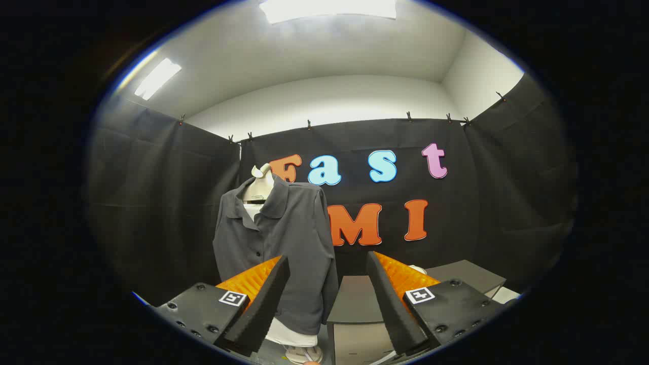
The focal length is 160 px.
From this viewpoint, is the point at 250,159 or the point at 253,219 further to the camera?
the point at 250,159

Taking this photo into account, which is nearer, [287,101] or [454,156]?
[454,156]

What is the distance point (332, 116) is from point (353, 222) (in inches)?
40.72

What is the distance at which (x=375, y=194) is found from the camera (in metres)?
1.081

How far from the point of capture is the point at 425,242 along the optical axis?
36.85 inches

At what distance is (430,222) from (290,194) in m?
0.987

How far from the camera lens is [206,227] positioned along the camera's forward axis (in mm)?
857

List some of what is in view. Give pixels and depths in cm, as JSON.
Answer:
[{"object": "dark grey button-up shirt", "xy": [284, 238], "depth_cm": 44.8}, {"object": "grey box-like stand", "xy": [357, 299], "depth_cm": 40.4}, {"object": "pale mannequin torso", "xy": [258, 189], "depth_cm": 52.6}]

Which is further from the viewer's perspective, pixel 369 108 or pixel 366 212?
pixel 369 108

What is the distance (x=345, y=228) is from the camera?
109.7cm

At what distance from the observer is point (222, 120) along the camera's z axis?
1.704 metres

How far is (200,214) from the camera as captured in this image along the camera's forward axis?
33.04 inches

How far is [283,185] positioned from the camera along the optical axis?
0.497 m

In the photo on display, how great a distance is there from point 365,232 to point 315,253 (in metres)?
0.714

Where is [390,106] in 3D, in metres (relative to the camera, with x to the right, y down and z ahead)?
(0.572, -0.831, 1.275)

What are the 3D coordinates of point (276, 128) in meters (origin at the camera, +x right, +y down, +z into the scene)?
(-0.516, -0.632, 1.442)

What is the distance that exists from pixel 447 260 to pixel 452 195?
0.582m

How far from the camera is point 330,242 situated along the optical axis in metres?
0.426
